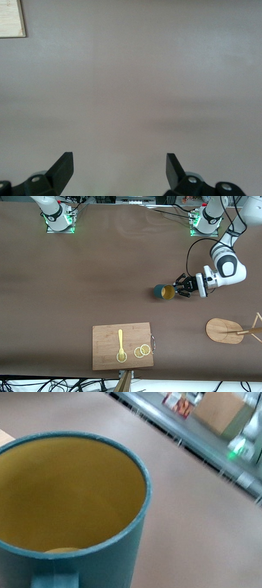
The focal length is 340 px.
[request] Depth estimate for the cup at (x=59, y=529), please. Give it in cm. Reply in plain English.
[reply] It's 20.7 centimetres away.
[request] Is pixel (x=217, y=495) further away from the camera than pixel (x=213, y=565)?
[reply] yes
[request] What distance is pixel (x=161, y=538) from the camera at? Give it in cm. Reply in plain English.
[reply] Somewhere near 65.4 centimetres.
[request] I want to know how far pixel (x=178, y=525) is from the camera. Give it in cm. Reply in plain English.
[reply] It's about 75.8 centimetres away.
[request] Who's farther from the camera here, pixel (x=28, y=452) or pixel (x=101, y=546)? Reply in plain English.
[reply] It's pixel (x=28, y=452).
